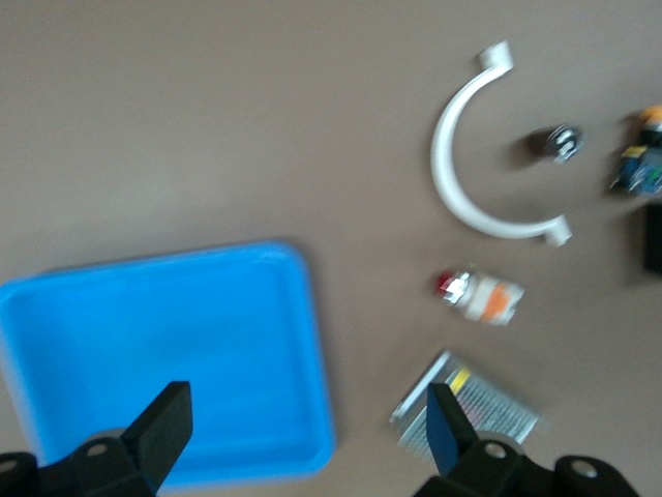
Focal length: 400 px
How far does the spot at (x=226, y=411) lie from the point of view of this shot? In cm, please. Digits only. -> 46.1
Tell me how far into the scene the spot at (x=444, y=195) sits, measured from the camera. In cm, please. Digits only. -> 39.3
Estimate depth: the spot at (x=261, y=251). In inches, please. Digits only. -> 15.6
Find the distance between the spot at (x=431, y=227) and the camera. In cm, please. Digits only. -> 41.4
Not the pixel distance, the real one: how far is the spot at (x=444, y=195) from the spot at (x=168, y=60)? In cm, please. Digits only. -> 30.0
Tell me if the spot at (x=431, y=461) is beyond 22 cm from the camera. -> Yes
